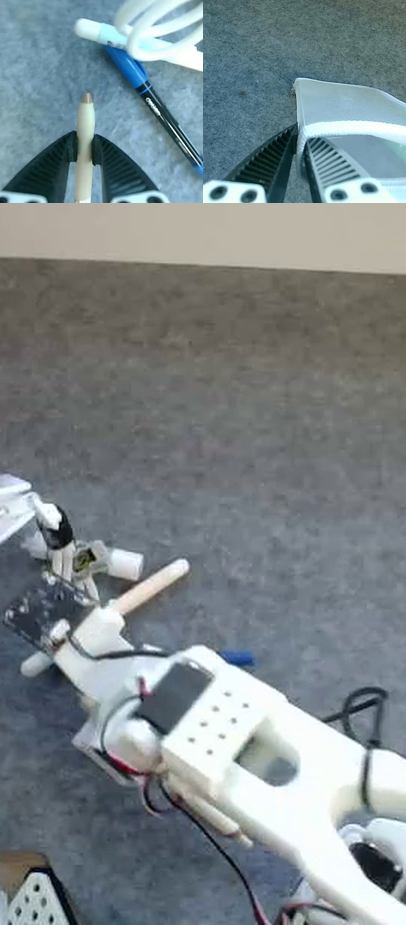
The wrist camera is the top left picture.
Please compute the straight-line distance between the blue pen located at [158, 111] and the beige pencil located at [84, 122]. Answer in inches. Just the number. -> 2.4
distance from camera to the beige pencil located at [84, 122]? Answer in inches. Just the number. -> 4.8
Depth of the blue pen located at [158, 111] from the viewer? Answer in inches. Just the number. -> 5.8
Can you tell me which is farther away, pixel [29, 172] or pixel [168, 178]? -> pixel [168, 178]
